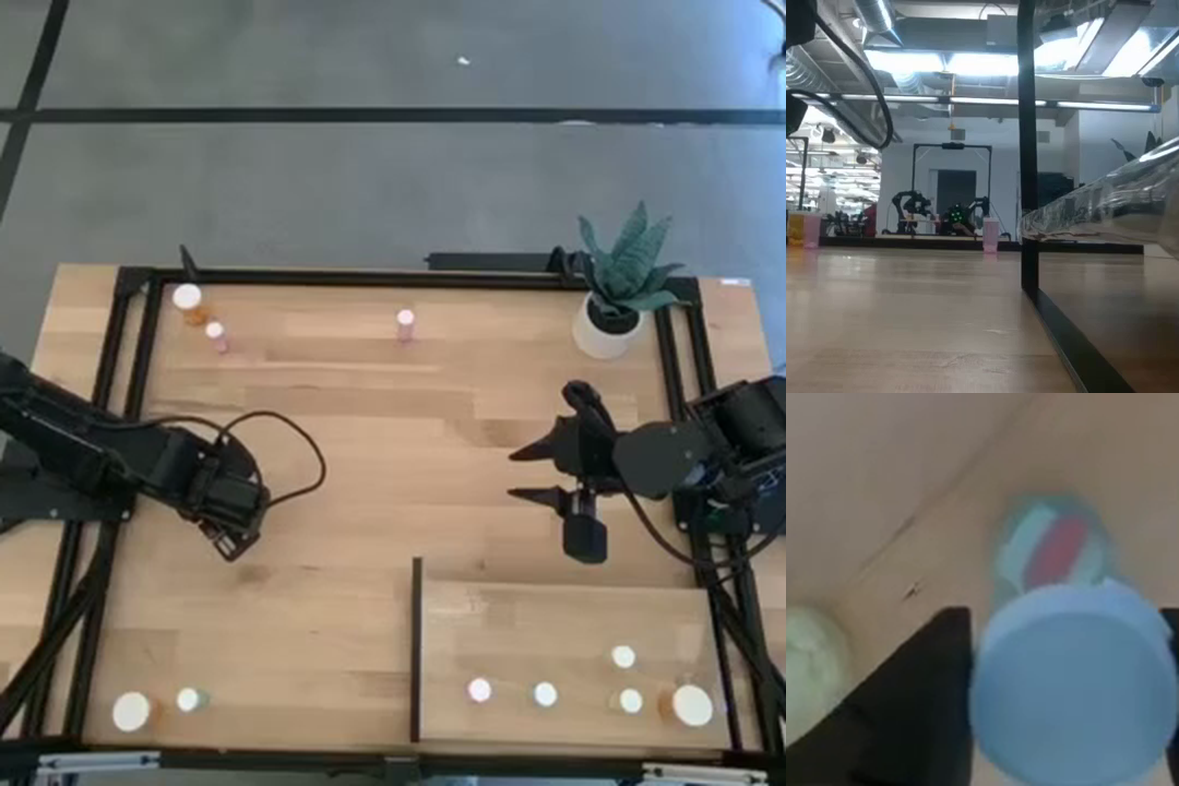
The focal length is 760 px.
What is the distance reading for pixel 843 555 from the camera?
156 millimetres

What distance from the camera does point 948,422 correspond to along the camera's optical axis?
14.4 cm

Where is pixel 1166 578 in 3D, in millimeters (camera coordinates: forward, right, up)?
(152, 37, 2)

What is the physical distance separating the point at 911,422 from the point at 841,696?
0.059 m

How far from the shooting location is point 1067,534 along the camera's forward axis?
145 millimetres

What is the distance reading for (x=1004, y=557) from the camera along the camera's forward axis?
0.149 meters

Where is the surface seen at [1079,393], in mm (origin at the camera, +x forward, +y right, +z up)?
(140, 18, 37)

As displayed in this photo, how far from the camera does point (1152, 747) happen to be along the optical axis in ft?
0.305

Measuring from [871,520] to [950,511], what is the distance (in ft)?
0.054

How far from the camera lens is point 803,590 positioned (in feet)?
0.525

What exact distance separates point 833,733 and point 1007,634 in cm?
2.8

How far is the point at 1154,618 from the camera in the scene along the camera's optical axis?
9.4 centimetres

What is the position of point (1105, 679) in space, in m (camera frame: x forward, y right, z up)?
(0.092, 0.015, -0.011)

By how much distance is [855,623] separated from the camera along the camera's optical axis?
0.531ft

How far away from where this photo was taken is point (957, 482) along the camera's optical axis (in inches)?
5.84

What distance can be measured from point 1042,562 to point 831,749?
0.274 feet
